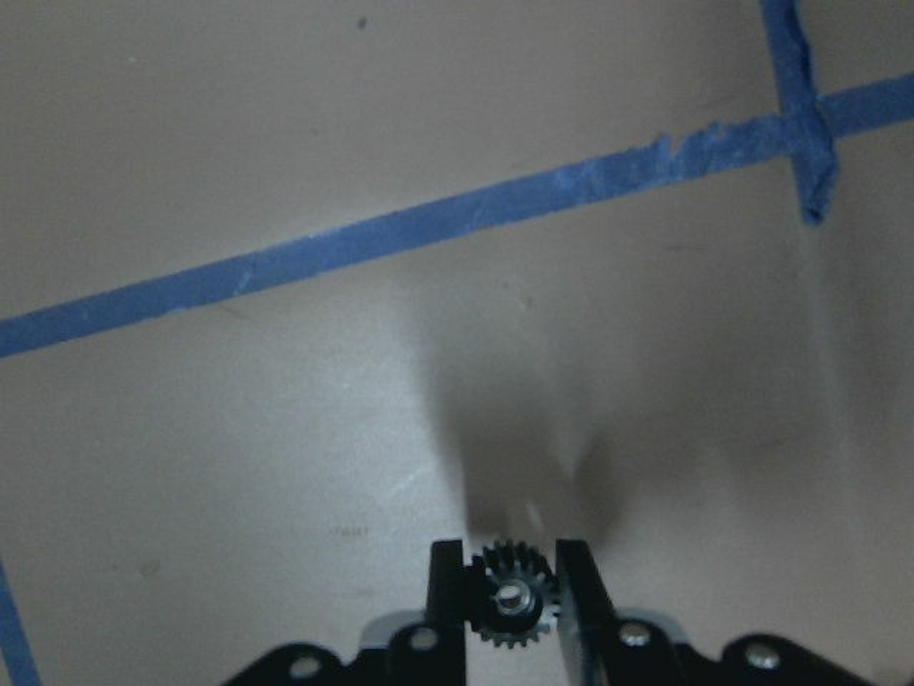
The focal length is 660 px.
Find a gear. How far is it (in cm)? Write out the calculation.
Position in the image: (516, 585)
Opposite edges: (514, 545), (514, 643)
Span in the image = 643 - 545 = 98 px
Real span ~ 2.1 cm
Distance from the camera = focal length * real span / span in the image = 660 * 2.1 / 98 = 14.1 cm
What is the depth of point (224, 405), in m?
0.177
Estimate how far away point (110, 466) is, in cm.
18.4
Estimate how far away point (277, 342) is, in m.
0.173
